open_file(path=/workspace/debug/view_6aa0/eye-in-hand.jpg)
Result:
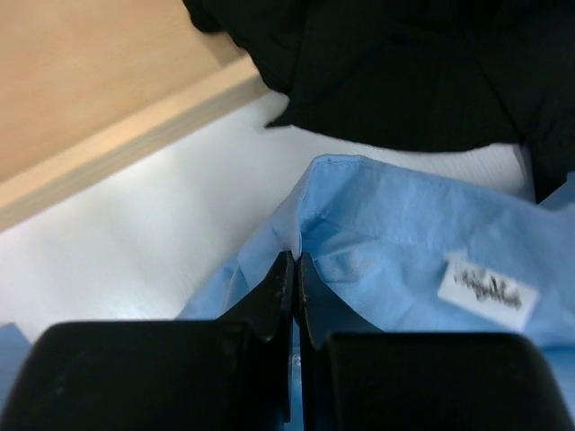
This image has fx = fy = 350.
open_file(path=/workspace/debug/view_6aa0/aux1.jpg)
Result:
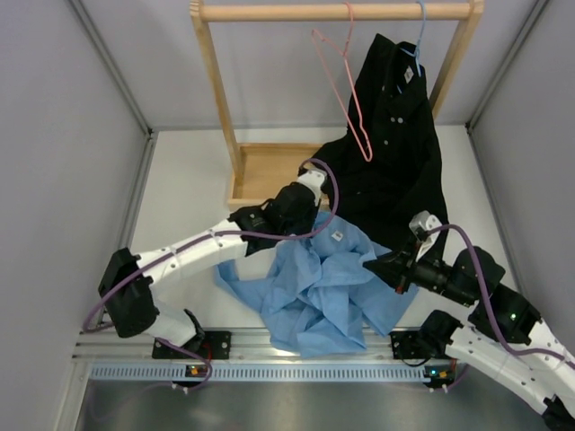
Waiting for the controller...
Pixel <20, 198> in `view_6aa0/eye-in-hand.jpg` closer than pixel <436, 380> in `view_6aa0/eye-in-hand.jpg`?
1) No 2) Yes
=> 1)
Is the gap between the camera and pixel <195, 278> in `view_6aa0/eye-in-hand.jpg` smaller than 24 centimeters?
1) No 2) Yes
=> 1)
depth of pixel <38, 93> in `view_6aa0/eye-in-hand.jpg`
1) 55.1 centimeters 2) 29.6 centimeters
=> 2)
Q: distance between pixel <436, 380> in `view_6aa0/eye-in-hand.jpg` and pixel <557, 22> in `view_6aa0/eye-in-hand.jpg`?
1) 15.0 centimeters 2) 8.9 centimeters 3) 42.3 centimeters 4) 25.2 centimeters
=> 3)
